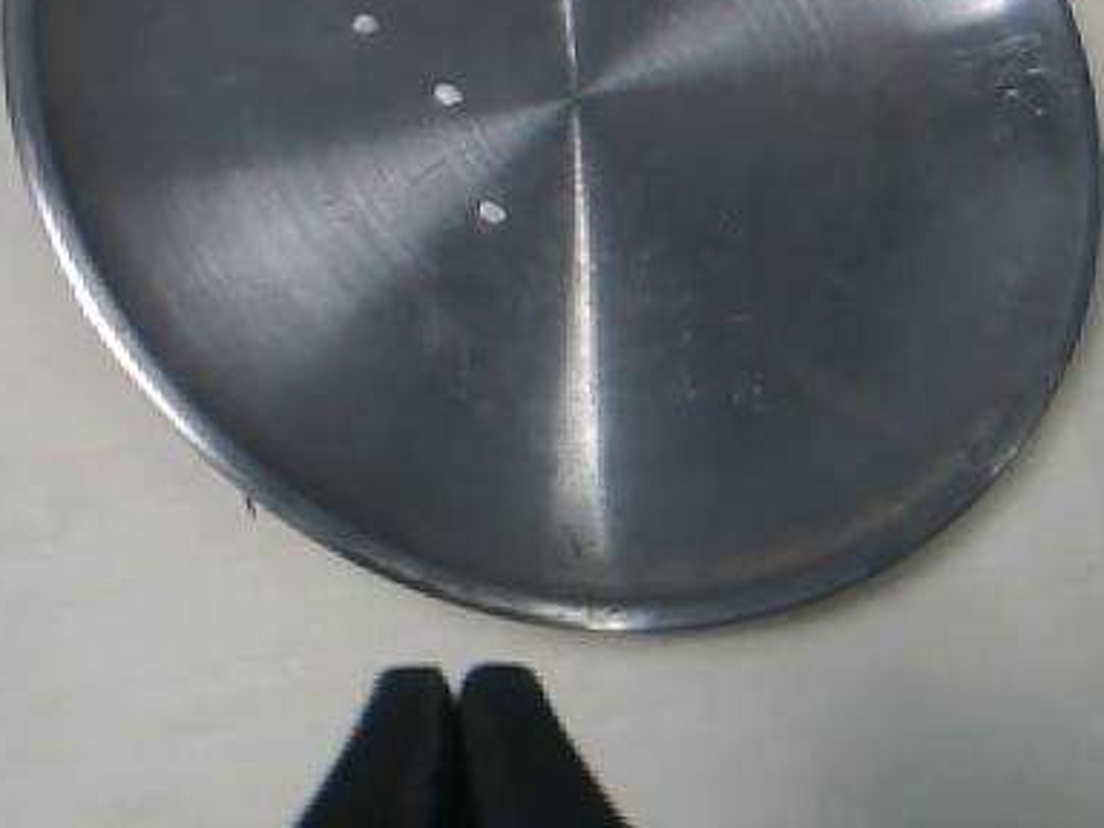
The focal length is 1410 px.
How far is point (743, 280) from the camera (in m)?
0.258
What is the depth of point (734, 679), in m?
0.240
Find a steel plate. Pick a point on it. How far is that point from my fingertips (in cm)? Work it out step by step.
Where the fingertips would meet: pixel (458, 775), depth ≈ 12.0 cm
Steel plate: pixel (656, 332), depth ≈ 25.1 cm
Forward = object depth - fingertip depth = 25.1 - 12.0 = 13.1 cm
Right of the fingertips ≈ 3.7 cm
Down from the fingertips ≈ -4.4 cm
Straight-line distance = √(forward² + right² + down²) = √(13.1² + 3.7² + (-4.4)²) = 14.3 cm
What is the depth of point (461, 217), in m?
0.249
